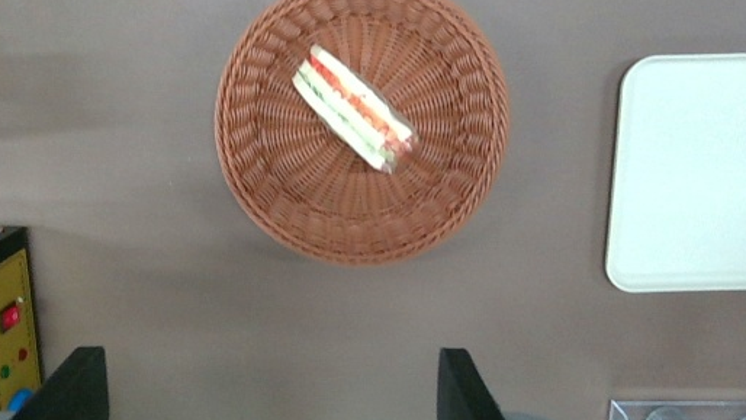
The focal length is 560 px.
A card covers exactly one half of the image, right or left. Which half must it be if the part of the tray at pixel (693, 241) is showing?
Left.

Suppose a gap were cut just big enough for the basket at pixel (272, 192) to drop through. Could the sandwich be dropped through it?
Yes.

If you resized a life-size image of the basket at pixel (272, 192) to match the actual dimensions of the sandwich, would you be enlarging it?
No.

